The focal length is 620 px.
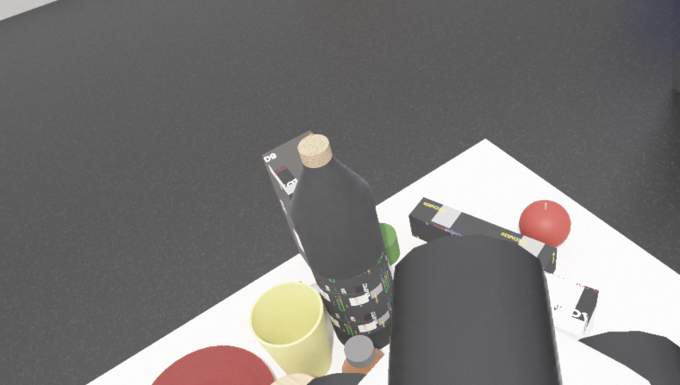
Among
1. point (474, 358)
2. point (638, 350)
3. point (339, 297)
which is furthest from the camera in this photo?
point (339, 297)

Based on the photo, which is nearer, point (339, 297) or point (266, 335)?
point (339, 297)

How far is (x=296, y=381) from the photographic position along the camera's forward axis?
66.2 centimetres

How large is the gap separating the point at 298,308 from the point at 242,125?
1598mm

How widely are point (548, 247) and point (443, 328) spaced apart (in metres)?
0.494

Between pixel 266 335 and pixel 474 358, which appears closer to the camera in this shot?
pixel 474 358

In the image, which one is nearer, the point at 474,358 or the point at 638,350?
the point at 474,358

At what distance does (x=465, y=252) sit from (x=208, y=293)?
150.0 centimetres

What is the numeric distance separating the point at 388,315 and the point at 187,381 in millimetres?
271

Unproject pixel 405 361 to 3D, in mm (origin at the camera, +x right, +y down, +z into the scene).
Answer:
(35, 90, 331)

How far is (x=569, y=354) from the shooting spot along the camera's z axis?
1.205 ft

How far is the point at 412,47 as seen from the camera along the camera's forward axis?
240.8cm

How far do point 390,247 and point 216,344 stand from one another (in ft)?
0.870

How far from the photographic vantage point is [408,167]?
6.417 ft

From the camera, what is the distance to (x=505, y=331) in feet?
1.053

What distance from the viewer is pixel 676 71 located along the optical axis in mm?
1913

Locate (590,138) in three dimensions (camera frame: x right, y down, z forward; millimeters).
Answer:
(762, -165, 1888)

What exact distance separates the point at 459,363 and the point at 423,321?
0.034 m

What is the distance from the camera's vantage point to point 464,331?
0.321 metres

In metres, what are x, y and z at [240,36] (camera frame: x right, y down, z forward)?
(-0.440, -0.686, 2.730)

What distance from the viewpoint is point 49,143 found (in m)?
2.447

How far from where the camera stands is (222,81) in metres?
2.509

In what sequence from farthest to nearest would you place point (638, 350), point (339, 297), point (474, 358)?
point (339, 297)
point (638, 350)
point (474, 358)
